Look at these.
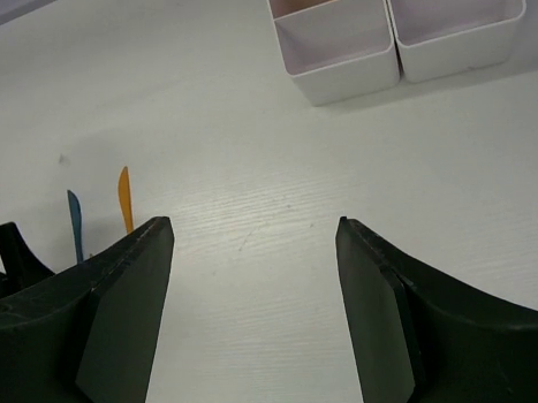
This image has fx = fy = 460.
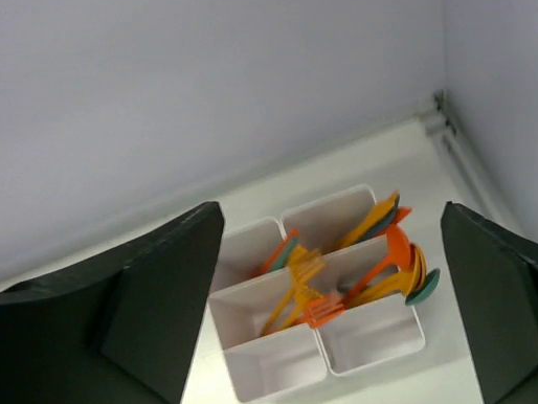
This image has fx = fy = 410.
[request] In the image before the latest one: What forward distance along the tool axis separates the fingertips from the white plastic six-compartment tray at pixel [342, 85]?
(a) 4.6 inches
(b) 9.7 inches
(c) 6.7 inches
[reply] b
